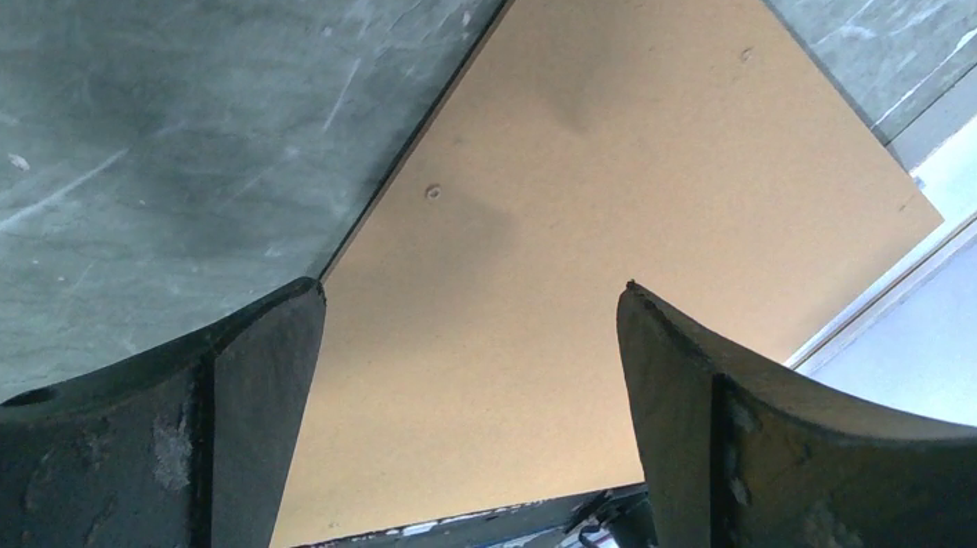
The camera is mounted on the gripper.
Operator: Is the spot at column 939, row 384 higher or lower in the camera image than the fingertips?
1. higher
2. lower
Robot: 2.
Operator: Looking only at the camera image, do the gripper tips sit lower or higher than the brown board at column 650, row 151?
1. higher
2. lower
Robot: 2.
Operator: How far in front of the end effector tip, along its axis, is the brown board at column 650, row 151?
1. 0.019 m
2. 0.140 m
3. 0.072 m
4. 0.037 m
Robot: 3.
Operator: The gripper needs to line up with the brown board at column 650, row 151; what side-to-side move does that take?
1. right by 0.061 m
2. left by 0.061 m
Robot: 1.
